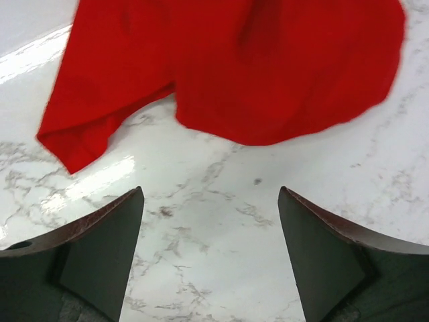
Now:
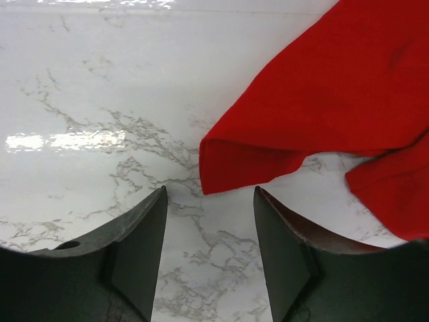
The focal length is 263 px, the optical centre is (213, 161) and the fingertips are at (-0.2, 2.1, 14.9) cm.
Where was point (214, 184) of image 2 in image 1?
[74, 165]
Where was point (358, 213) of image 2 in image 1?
[208, 141]
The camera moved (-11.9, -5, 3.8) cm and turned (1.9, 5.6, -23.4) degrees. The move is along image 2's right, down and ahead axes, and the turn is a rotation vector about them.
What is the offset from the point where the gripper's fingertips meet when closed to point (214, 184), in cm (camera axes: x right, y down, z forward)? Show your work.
Match in image 1: (74, 165)
Lens distortion: small
Corrected for the turn = (74, 165) rotated by (-1.9, -5.6, 23.4) degrees = (49, 110)
Disparity in x = 49 - 214 = -165 px
Pixels from centre = 49 - 213 = -164 px
Depth = (focal length * move right - pixels from centre * move ahead) / disparity = (263 * (-11.9) - (-164) * 3.8) / (-165) = (-3129.7 - (-623.2)) / (-165) = -2506.5 / (-165) = 15.2 cm
Right of the camera = (x - centre x) * depth / focal length = (214 - 213) * 15.2 / 263 = 0.1 cm
Down from the camera = (y - centre y) * depth / focal length = (184 - 161) * 15.2 / 263 = 1.3 cm
Offset = (right, down, depth) - fingertips = (0.1, 1.3, 15.2) - (-0.2, 2.1, 14.9) = (0.3, -0.8, 0.3) cm
Between the fingers? maybe
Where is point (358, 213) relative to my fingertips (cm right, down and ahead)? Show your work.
Match in image 1: (208, 141)
Lens distortion: small
Corrected for the turn = (208, 141) rotated by (-1.9, -5.6, 23.4) degrees = (190, 144)
Disparity in x = 190 - 358 = -168 px
Pixels from centre = 190 - 213 = -23 px
Depth = (focal length * move right - pixels from centre * move ahead) / disparity = (263 * (-11.9) - (-23) * 3.8) / (-168) = (-3129.7 - (-87.4)) / (-168) = -3042.3 / (-168) = 18.1 cm
Right of the camera = (x - centre x) * depth / focal length = (358 - 213) * 18.1 / 263 = 10.0 cm
Down from the camera = (y - centre y) * depth / focal length = (213 - 161) * 18.1 / 263 = 3.6 cm
Offset = (right, down, depth) - fingertips = (10.0, 3.6, 18.1) - (-0.2, 2.1, 14.9) = (10.2, 1.5, 3.2) cm
Between the fingers? no
